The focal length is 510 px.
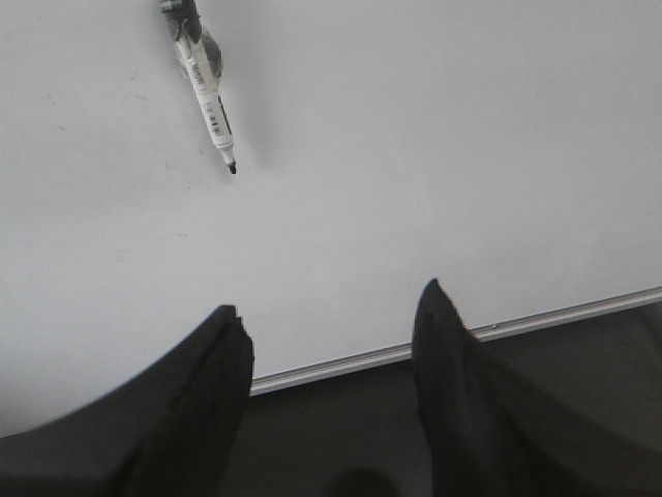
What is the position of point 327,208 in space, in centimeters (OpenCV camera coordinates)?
(-0.4, -1.4, 41.3)

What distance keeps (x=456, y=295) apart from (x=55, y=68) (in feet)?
1.210

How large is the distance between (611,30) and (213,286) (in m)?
0.375

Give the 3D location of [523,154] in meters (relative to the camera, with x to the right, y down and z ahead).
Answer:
(0.160, -0.059, 0.426)

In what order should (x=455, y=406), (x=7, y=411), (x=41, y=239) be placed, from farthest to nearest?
(x=7, y=411), (x=41, y=239), (x=455, y=406)

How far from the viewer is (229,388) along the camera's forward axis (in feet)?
0.333

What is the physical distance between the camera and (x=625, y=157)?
443mm

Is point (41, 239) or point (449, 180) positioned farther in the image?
point (449, 180)

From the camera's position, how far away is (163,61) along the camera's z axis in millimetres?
346

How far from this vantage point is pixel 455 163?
418 millimetres

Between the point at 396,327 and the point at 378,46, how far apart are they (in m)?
0.252

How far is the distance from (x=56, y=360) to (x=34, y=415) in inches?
2.56

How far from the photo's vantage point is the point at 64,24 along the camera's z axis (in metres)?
0.326

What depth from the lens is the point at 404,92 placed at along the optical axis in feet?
1.270

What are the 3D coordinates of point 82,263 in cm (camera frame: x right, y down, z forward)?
(-19.1, 2.9, 39.2)

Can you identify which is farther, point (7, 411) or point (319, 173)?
point (7, 411)

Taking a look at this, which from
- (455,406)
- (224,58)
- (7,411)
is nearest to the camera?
(455,406)

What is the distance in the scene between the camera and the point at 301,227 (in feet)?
1.364

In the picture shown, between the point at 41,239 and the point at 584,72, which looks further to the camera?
the point at 584,72

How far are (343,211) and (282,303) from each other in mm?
99

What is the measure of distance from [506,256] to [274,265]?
0.211 m

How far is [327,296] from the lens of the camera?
1.473 ft

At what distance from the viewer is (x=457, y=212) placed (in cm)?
43.7
